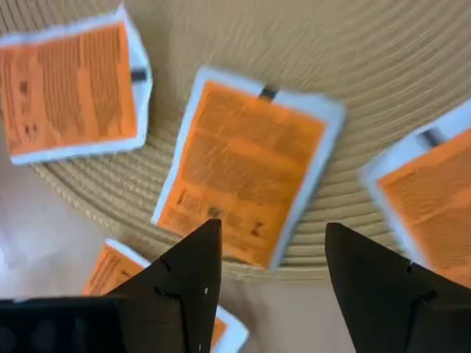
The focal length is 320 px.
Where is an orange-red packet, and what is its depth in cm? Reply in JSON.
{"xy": [258, 133], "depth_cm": 14.0}
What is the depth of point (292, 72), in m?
0.142
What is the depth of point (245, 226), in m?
0.142
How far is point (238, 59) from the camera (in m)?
0.146
